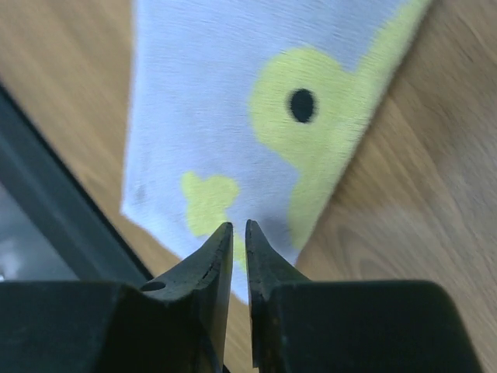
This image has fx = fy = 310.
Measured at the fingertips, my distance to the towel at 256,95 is 7 centimeters.
